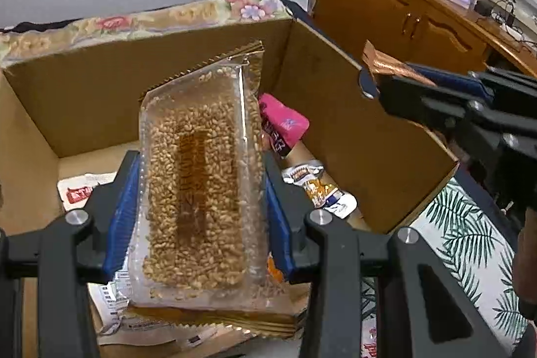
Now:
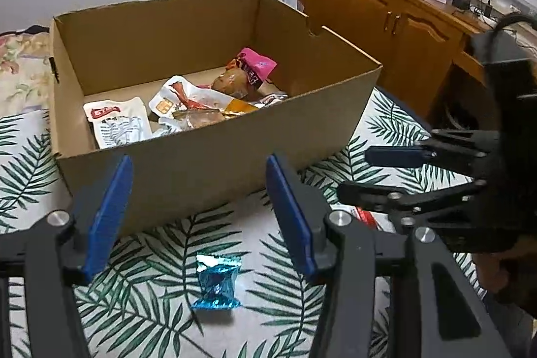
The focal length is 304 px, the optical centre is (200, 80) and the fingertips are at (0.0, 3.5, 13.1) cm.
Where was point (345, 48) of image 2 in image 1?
[421, 136]
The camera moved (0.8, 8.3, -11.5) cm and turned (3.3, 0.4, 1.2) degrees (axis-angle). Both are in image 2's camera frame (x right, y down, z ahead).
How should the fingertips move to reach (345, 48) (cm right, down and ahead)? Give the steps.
In image 1: (421, 136)
Lens distortion: too large to triangulate
Depth ≈ 31.6 cm
Right of the camera ≈ 16.5 cm
Down from the camera ≈ -3.7 cm
Offset = (right, down, depth) - fingertips = (16.5, -3.7, 31.6) - (0.0, 3.5, 13.1) = (16.5, -7.2, 18.5) cm
Is that point where the fingertips would close? no
